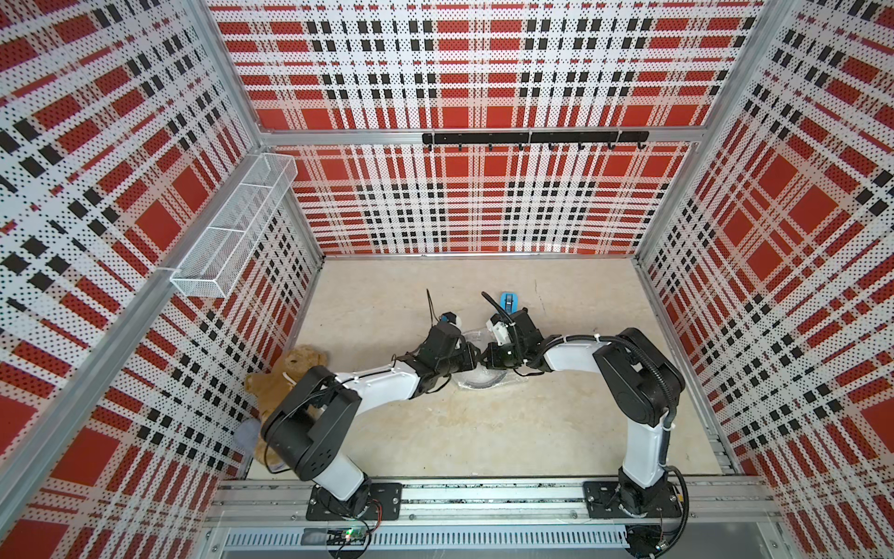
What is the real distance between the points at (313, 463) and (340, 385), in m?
0.102
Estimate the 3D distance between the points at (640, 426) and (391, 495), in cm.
54.2
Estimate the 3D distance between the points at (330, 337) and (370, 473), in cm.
41.7
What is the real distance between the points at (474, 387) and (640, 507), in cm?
42.8
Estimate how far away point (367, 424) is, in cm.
85.8
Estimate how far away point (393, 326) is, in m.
1.050
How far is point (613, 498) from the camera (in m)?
0.747
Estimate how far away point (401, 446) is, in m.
0.835
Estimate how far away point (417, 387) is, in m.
0.653
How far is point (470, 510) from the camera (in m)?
0.740
